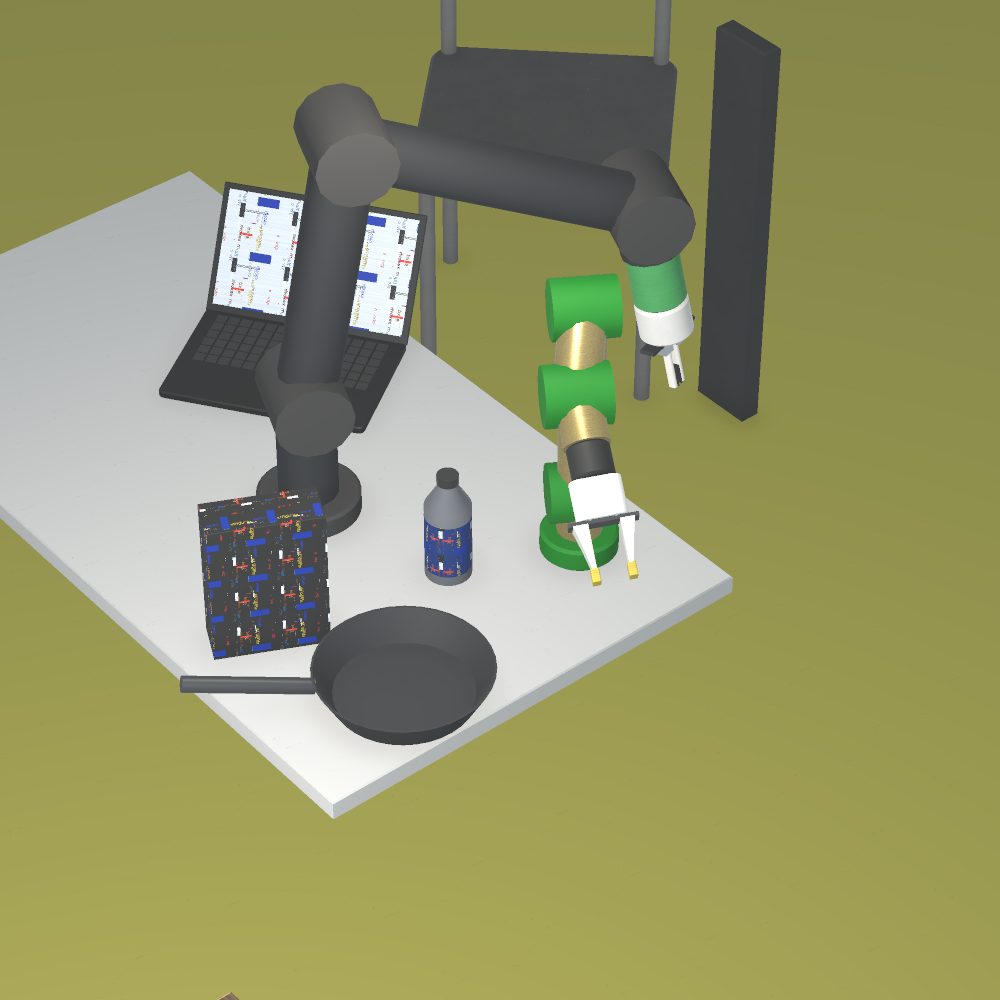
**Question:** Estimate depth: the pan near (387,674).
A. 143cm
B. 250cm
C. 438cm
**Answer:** C

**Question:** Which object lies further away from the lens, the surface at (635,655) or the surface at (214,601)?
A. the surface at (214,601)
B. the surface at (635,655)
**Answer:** B

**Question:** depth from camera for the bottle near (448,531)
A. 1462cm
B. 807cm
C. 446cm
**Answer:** C

